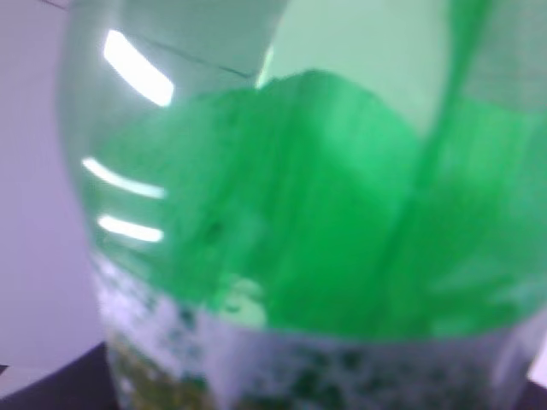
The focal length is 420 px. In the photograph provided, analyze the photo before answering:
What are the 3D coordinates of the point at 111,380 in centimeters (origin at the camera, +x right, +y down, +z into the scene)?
(-2.6, 3.0, 6.8)

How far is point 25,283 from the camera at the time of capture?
42.9 centimetres

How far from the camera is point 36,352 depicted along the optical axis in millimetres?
461

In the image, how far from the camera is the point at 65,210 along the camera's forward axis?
41.1cm

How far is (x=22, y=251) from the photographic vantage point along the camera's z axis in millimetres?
416

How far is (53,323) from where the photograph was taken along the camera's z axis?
0.453 meters

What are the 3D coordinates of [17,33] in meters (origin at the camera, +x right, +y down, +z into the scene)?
(-0.215, -0.133, 0.351)

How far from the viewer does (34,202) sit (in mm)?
401

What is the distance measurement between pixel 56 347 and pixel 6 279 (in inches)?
3.79

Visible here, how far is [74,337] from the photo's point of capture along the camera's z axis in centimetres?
46.5

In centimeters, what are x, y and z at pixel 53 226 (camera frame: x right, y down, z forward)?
(-21.8, 3.3, 41.4)

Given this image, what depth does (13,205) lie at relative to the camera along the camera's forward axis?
1.307 ft

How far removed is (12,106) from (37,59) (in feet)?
0.155

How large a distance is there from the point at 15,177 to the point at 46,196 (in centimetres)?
3.1

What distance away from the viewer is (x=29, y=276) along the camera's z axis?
1.402ft

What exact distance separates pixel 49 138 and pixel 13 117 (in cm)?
3.3
